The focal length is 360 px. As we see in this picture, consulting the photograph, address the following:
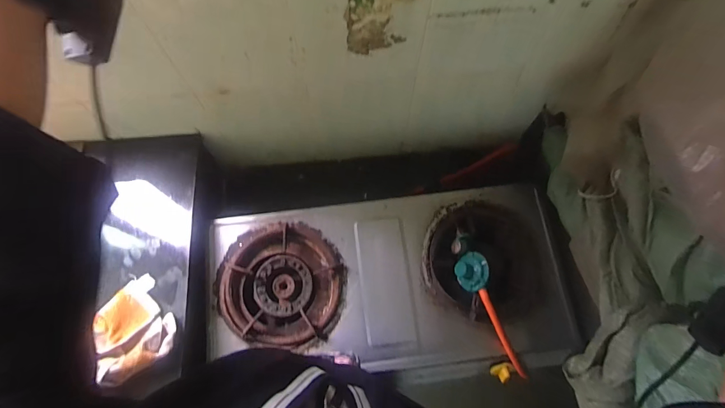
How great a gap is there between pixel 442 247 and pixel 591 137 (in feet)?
1.09

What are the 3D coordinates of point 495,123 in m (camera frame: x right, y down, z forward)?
(0.297, -0.180, 0.810)

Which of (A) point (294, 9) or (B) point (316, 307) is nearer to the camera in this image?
(A) point (294, 9)

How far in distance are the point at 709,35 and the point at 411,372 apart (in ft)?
2.15

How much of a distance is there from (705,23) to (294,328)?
747 millimetres

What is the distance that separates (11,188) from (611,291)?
2.305 ft

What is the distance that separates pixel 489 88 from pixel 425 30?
21.0 centimetres

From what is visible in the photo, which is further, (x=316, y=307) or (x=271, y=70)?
(x=316, y=307)

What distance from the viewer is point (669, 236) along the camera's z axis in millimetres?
469

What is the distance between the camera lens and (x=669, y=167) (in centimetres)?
44.7

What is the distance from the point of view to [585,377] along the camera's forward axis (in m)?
0.55

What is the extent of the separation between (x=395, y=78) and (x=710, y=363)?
579mm

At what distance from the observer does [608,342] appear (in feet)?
1.78

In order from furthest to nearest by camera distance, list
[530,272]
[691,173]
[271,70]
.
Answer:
[530,272] → [271,70] → [691,173]

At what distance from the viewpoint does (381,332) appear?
2.289 ft

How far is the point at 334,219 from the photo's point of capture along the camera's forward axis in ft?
2.47

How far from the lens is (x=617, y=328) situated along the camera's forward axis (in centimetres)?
54.0

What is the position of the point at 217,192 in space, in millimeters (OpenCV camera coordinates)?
(-356, -28, 886)

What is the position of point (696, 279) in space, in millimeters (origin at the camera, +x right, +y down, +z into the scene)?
(412, 93, 447)

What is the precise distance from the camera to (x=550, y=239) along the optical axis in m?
0.75

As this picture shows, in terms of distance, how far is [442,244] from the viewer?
0.74m

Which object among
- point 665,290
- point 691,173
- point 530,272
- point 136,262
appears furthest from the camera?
point 530,272
